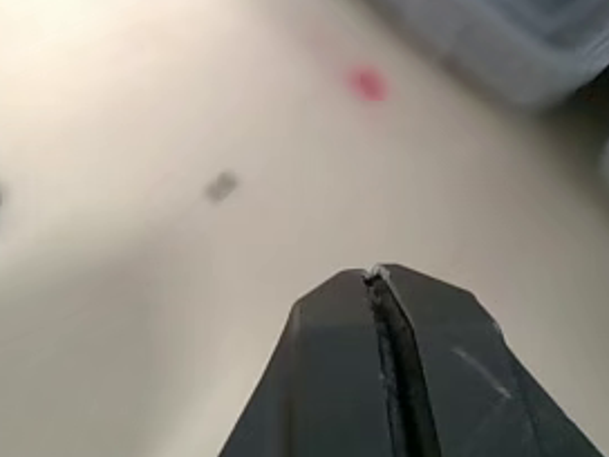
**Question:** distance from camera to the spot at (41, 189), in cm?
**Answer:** 15.4 centimeters

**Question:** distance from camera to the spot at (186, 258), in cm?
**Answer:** 15.4 centimeters

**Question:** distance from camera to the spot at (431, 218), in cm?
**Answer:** 17.3 centimeters

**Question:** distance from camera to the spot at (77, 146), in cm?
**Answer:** 16.0 centimeters

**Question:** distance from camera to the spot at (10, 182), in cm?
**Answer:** 15.2 centimeters

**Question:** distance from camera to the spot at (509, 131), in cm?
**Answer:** 19.1 centimeters

